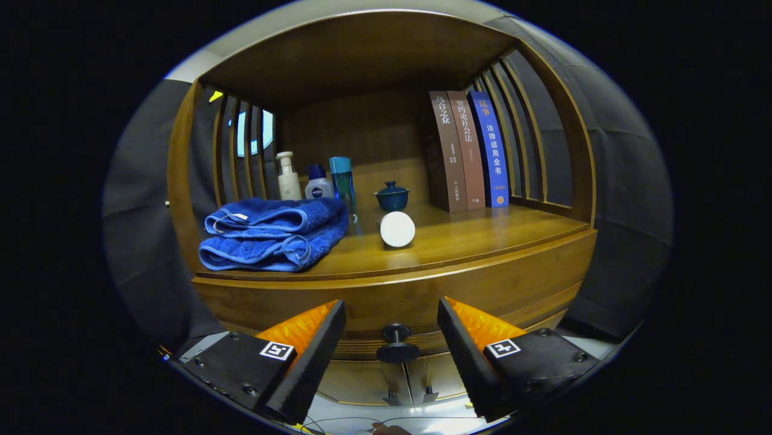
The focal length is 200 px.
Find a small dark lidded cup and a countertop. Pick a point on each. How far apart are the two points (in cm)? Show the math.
Small dark lidded cup: pixel (391, 195), depth ≈ 36.5 cm
Countertop: pixel (482, 235), depth ≈ 20.4 cm
Offset across the image ≈ 12.8 cm
Depth offset = 36.5 − 20.4 = 16.1 cm
Total distance = √(offset across the image² + depth offset²) = √(12.8² + 16.1²) = 20.6 cm
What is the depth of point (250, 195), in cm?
31.5
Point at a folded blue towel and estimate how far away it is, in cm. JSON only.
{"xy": [274, 232], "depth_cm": 17.8}
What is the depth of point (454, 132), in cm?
29.7
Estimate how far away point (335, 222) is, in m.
0.277
